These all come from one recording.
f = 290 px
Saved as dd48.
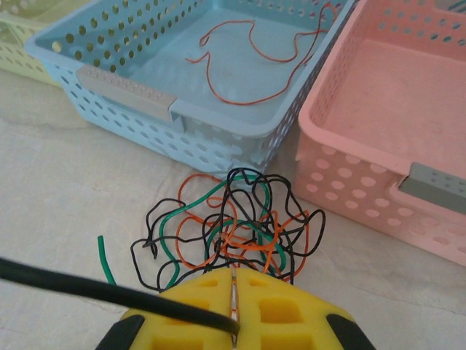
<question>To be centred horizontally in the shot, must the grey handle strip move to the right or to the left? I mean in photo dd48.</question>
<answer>right</answer>
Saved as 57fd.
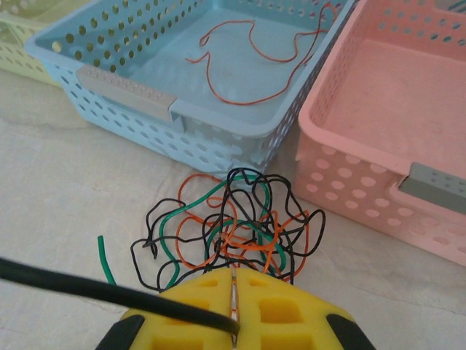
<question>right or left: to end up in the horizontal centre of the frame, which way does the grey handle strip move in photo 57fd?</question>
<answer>right</answer>
